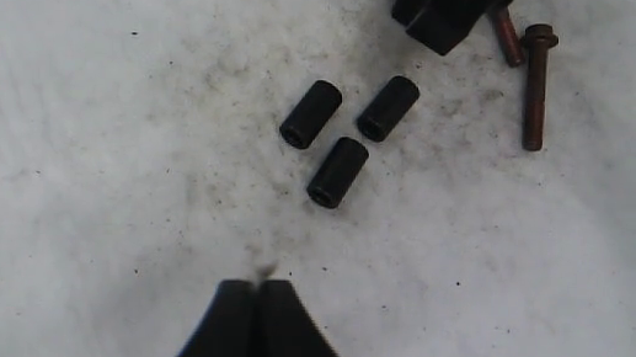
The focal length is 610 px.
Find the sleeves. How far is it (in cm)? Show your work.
Location: (338, 172)
Endpoints: (317, 204), (357, 142)
Apparent span = sqrt((357 - 317)^2 + (204 - 142)^2) = 74 px
True span: about 3.7 cm
Distance from the camera = focal length * true span / apparent span = 610 * 3.7 / 74 = 30.5 cm
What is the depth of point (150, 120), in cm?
29.8
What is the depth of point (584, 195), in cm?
34.2
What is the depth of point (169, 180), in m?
0.29
